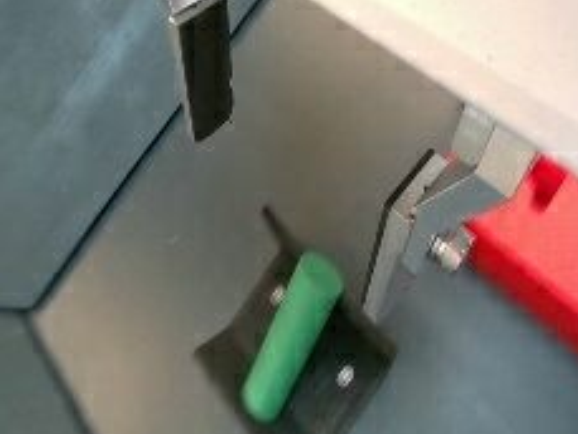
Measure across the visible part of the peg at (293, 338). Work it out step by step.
Physical size ≈ 3.0 cm
Edges: (270, 327), (310, 347)
Size in the image = sqrt((310 - 270)^2 + (347 - 327)^2) = 45 px
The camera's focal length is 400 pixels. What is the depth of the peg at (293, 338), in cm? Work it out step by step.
Distance from the camera = focal length * physical size / size in the image = 400 * 3.0 / 45 = 26.7 cm
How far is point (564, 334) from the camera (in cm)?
28.0
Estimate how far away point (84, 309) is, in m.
0.399
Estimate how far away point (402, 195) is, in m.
0.113
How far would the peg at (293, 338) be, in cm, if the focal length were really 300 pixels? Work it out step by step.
Distance from the camera = focal length * physical size / size in the image = 300 * 3.0 / 45 = 20.0 cm
